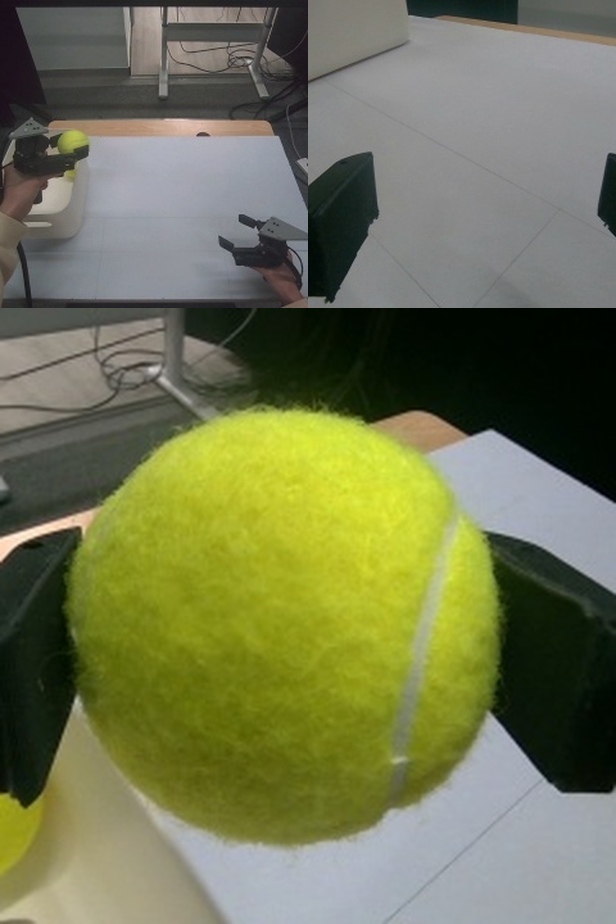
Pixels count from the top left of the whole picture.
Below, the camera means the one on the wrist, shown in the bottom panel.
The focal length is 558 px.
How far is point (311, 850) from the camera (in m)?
0.295
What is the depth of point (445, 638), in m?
0.077
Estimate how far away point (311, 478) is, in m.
0.078
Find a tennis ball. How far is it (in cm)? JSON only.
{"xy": [283, 622], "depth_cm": 7.4}
